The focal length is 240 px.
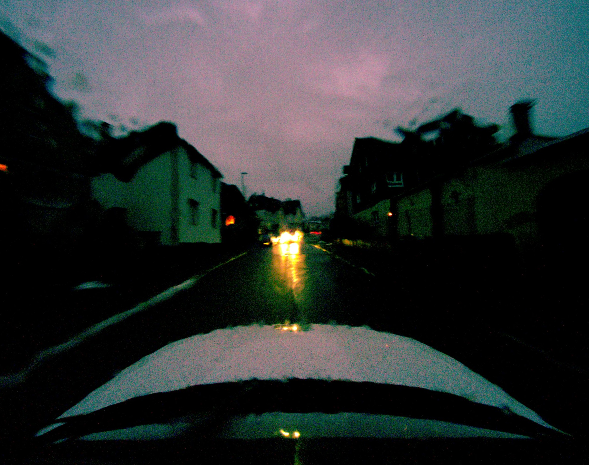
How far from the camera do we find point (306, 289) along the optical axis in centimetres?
656

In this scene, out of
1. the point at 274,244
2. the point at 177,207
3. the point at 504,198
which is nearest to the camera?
the point at 504,198

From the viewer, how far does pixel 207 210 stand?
15.0m

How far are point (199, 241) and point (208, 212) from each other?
7.46 ft

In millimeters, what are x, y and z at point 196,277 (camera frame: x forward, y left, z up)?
(8344, 3457, -1546)

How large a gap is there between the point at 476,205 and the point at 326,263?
650 centimetres

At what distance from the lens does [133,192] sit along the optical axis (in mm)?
12543

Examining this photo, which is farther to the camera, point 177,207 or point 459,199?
point 177,207

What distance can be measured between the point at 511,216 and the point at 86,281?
41.4ft

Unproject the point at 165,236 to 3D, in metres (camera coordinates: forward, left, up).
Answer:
(11.60, 6.33, -0.19)

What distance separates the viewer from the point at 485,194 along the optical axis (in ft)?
29.2

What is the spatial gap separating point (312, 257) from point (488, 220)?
29.0 ft

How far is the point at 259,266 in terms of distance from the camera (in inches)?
439

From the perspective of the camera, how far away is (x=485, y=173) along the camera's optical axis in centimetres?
885

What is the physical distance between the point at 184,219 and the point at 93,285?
557cm

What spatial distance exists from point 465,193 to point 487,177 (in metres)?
1.21

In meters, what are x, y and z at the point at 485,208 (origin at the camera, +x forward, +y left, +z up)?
(8.90, -6.96, 0.87)

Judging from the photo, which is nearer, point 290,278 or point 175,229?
point 290,278

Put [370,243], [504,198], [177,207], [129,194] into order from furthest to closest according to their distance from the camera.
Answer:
[370,243]
[129,194]
[177,207]
[504,198]

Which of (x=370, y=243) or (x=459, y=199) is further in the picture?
(x=370, y=243)

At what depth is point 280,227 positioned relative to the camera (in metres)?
65.2

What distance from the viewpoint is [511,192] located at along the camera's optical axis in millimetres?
7287

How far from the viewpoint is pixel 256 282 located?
24.5 feet
